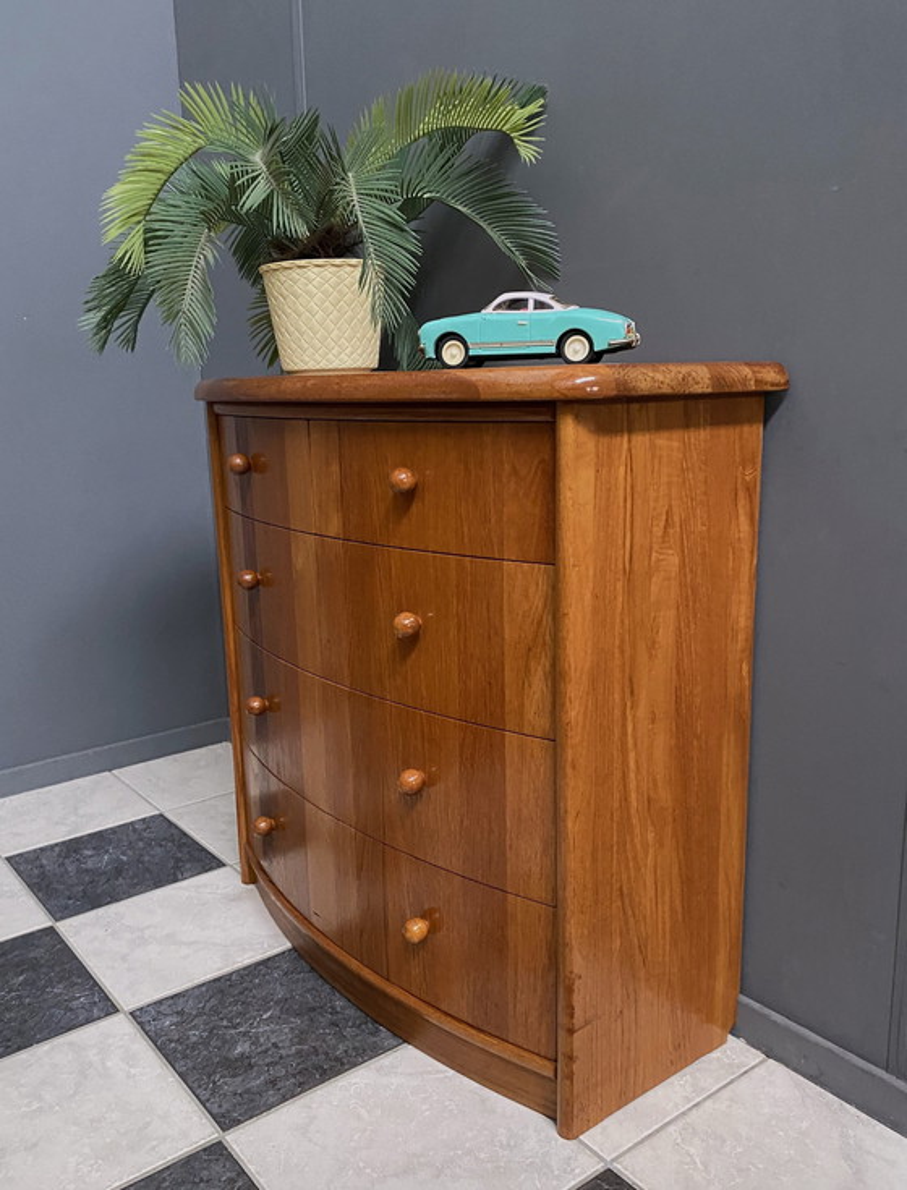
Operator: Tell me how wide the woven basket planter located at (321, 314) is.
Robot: About 0.5 feet
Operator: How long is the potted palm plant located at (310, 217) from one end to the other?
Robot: About 2.2 feet
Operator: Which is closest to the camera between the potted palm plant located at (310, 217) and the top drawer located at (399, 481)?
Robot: The top drawer
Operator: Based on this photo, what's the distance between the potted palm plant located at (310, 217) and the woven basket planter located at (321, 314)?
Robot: About 0.5 feet
